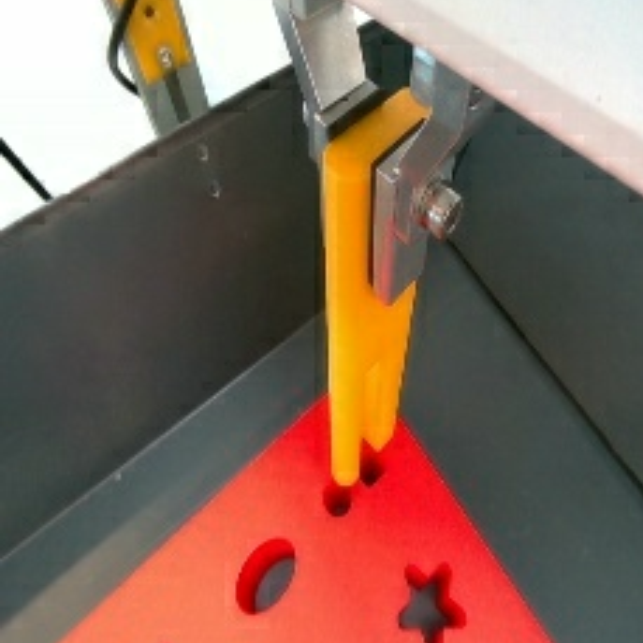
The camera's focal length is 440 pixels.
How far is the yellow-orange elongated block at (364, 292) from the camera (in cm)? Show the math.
Actual span ≈ 14.9 cm
Opposite edges: (353, 482), (376, 109)
Apparent span = √((376 - 353)² + (482 - 109)²) = 374 px
Depth = focal length · actual span / apparent span = 440 · 14.9 / 374 = 17.5 cm
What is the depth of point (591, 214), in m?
0.323
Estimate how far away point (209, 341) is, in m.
0.328
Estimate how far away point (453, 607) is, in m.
0.249
